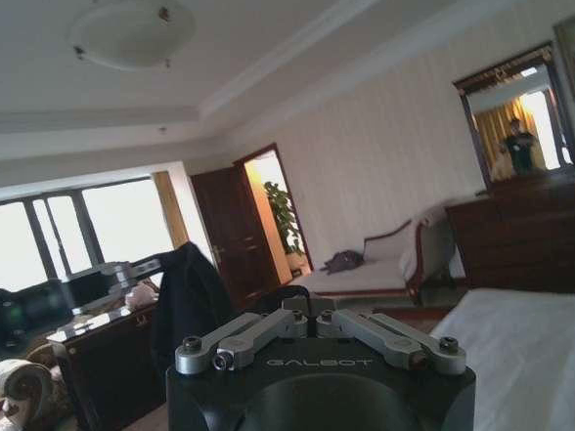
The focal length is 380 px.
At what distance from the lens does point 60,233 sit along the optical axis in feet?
15.587

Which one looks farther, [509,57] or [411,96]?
[411,96]

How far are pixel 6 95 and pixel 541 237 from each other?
3993 mm

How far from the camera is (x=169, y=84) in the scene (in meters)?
3.373

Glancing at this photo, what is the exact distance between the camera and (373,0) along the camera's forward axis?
2.646 metres

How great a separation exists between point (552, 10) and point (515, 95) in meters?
0.607

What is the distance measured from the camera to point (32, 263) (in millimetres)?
4526

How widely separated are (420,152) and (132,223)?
12.800 ft

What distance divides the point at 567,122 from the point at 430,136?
3.474 ft

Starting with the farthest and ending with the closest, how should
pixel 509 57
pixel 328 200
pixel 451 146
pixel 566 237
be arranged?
1. pixel 328 200
2. pixel 451 146
3. pixel 509 57
4. pixel 566 237

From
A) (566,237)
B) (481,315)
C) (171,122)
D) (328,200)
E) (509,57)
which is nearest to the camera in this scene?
(481,315)

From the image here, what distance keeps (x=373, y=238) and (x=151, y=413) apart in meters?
2.676

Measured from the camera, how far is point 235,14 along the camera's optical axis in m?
2.520

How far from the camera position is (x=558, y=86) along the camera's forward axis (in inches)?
111.51

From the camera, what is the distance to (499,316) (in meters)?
1.473

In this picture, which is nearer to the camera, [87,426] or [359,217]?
[87,426]

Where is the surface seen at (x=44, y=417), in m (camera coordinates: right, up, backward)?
(-2.017, -1.682, -3.140)

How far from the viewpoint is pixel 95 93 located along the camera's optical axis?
3.105 meters

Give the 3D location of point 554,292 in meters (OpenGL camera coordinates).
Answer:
(1.936, -0.561, -2.745)

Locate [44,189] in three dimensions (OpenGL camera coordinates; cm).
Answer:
(-287.2, 31.1, -448.9)

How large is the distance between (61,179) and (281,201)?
306.0 cm

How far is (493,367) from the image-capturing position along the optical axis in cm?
115.5

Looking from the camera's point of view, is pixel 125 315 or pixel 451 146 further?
pixel 451 146
